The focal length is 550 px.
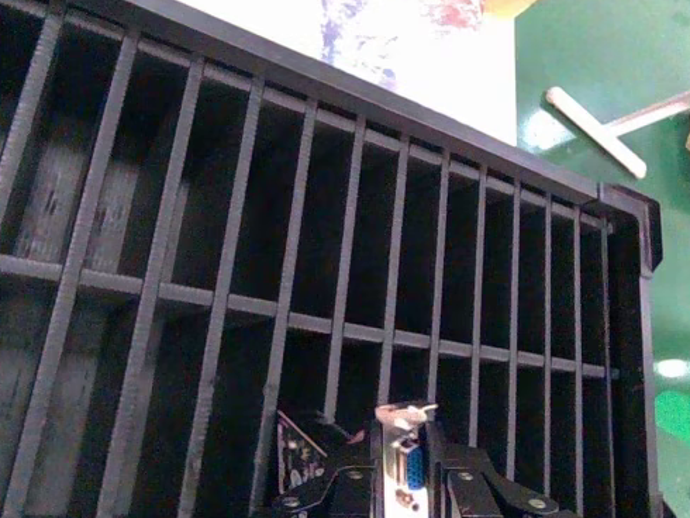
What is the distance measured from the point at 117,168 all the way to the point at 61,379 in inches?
5.87

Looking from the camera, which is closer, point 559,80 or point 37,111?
point 37,111

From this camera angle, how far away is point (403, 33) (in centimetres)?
51.3

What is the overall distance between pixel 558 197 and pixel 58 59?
399 millimetres

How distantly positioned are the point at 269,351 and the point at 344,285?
6.9cm

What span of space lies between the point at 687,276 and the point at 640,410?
188.4 centimetres

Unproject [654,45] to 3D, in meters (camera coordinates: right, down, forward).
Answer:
(1.316, -0.908, 2.254)

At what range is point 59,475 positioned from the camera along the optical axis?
36.3cm

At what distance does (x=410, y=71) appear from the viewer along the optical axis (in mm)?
514

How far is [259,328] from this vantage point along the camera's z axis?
1.119ft

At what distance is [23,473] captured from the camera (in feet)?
0.875

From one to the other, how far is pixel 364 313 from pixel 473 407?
4.26 inches

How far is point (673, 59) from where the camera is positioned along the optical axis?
2.316m

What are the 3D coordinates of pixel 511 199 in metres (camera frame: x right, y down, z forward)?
(0.141, -0.050, 0.459)

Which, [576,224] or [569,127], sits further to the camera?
[569,127]

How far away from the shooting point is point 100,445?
1.016 feet

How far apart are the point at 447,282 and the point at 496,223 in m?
0.070

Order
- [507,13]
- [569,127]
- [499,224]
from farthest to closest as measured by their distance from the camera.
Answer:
1. [569,127]
2. [507,13]
3. [499,224]

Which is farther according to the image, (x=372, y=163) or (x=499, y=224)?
(x=499, y=224)

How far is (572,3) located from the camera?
6.582 ft

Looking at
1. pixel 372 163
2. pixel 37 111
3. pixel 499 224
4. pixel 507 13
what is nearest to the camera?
pixel 37 111

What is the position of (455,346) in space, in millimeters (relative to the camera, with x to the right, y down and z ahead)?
(80, 63, 397)

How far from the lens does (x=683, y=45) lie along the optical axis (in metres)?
2.384
